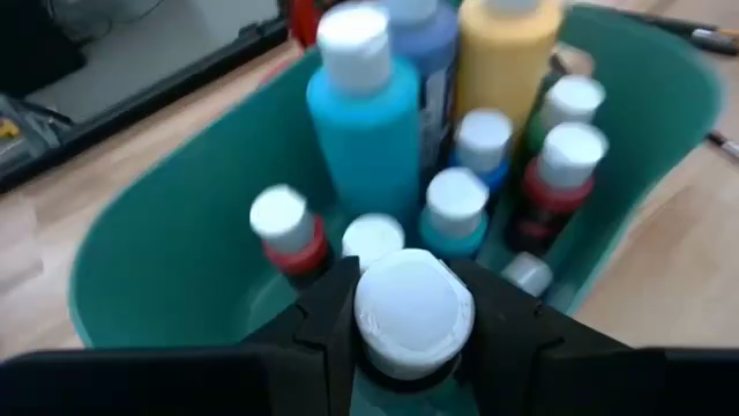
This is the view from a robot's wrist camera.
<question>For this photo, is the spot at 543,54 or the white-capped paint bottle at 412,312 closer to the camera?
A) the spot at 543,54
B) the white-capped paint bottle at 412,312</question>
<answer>B</answer>
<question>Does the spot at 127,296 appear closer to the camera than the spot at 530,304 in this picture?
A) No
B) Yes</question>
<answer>A</answer>
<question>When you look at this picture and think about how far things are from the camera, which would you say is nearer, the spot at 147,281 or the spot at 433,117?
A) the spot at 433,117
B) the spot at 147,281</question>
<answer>B</answer>
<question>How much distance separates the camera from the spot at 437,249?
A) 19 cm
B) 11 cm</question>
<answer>A</answer>
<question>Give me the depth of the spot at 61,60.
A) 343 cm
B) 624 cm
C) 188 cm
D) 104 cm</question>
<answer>C</answer>
